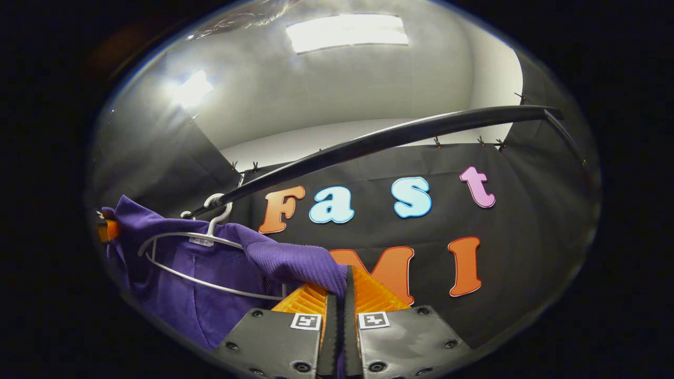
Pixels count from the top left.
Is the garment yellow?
No, it's purple.

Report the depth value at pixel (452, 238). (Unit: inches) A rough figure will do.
23in

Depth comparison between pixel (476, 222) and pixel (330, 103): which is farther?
Pixel (330, 103)

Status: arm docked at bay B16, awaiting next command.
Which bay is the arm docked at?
Bay B16.

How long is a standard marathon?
A standard marathon is about 42.2 kilometres long.

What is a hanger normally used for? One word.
Clothes

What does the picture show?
A gripper holds part of a purple garment near a white hanger, with a dark rail and colorful letters on a black backdrop behind it.

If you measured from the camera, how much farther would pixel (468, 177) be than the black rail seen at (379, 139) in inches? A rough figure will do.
25in

